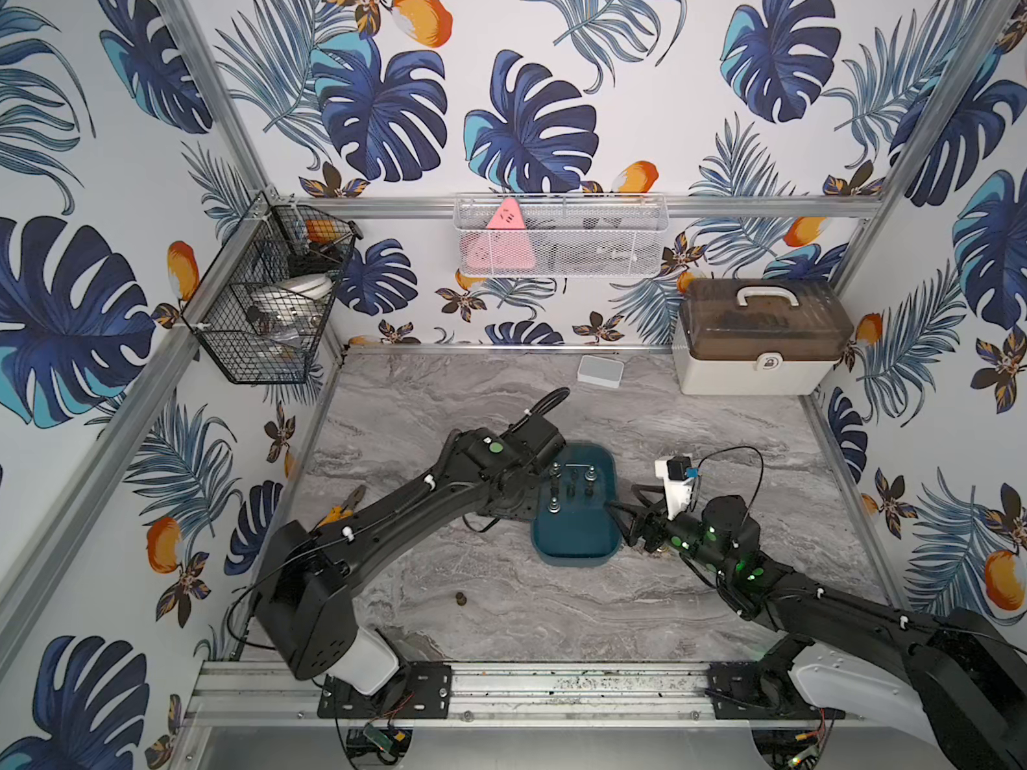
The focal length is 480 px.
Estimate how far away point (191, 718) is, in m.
0.742
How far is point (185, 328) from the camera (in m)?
0.705
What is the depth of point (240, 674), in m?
0.787
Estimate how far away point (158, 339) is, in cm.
68.7
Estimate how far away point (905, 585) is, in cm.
91.1
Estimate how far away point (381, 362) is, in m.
1.218
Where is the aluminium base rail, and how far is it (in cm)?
(514, 691), 77.3 cm
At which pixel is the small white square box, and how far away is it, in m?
(603, 371), 1.174 m
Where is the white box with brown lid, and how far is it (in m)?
(734, 336), 1.046 m
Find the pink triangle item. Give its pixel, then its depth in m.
(506, 244), 0.935 m
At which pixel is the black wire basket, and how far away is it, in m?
(264, 305), 0.826 m
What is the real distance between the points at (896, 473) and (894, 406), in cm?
12.9
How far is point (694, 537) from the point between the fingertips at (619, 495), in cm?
14.8
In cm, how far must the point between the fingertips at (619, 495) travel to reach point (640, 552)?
16.7
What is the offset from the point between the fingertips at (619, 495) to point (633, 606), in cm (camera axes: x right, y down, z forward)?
3.0, 20.2, 3.3
